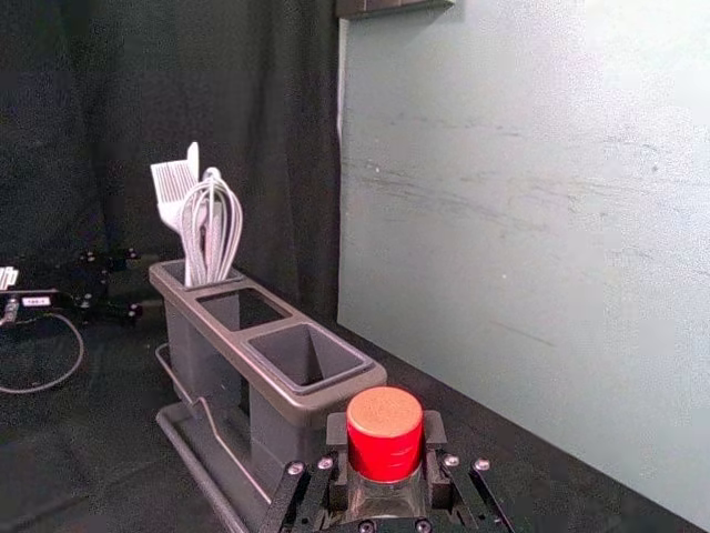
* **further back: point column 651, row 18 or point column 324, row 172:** Point column 324, row 172
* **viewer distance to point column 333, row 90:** 0.94 m
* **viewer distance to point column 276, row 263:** 1.07 m
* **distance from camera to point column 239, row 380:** 0.38 m
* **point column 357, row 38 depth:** 0.90 m
